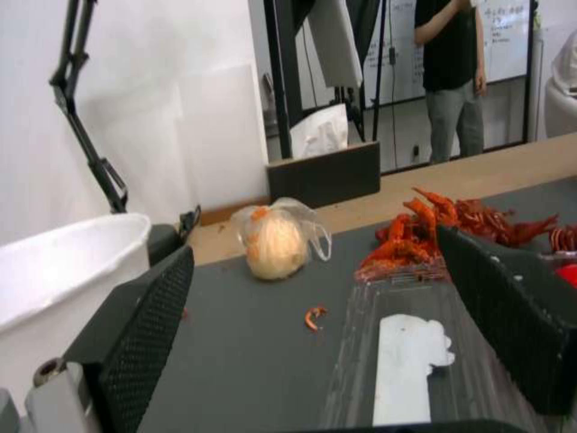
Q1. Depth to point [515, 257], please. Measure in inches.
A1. About 3.5 inches.

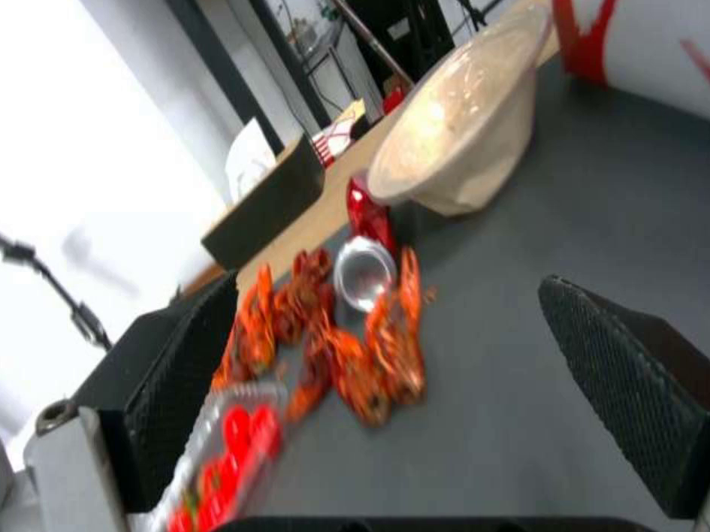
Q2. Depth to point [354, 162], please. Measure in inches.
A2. About 26.1 inches.

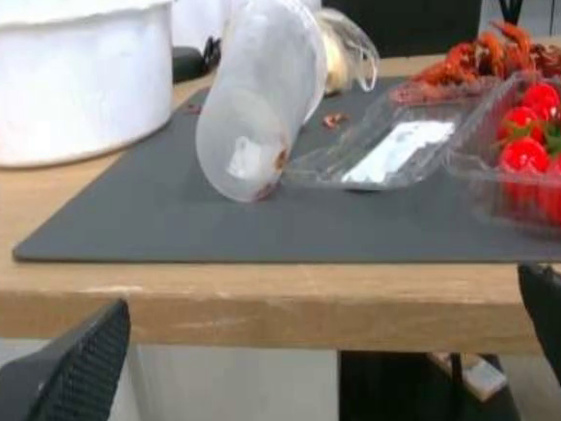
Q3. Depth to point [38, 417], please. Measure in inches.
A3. About 3.0 inches.

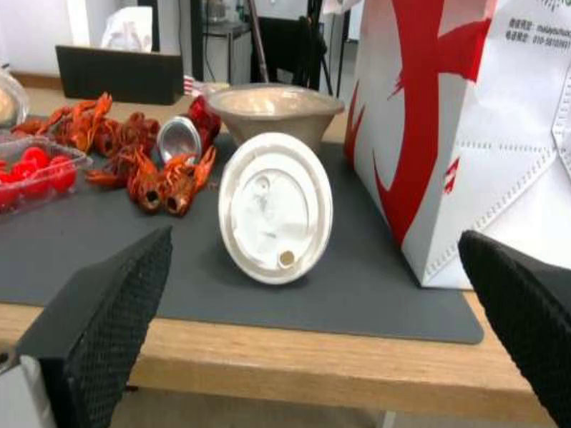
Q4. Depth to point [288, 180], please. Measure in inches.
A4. About 10.3 inches.

